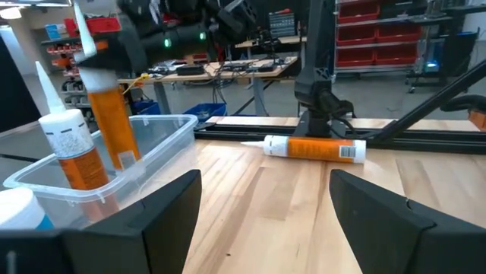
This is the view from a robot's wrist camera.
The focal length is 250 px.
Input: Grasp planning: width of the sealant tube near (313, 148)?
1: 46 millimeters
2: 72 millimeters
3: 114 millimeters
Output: 1: 46 millimeters
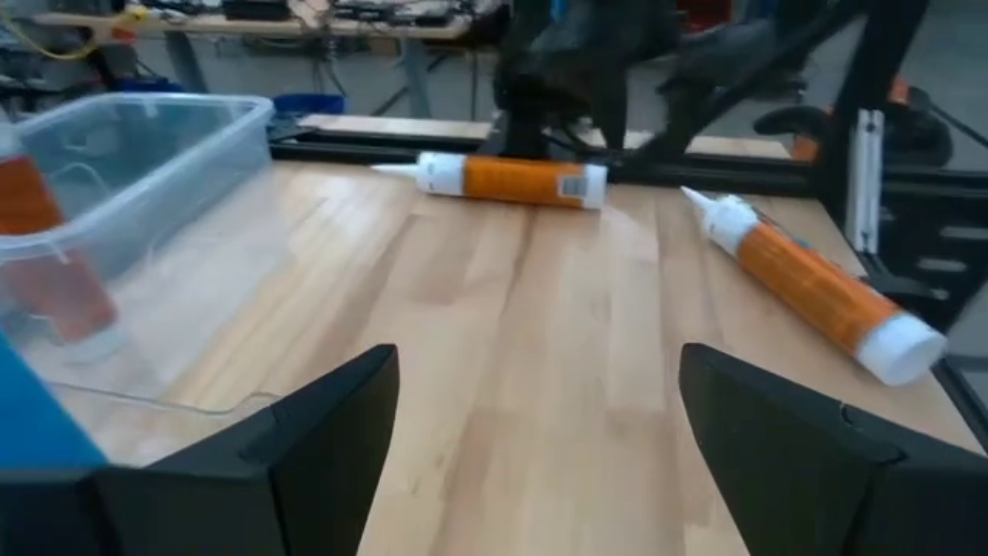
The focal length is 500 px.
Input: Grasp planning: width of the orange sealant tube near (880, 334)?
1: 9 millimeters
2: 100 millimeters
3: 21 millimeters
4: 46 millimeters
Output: 4: 46 millimeters
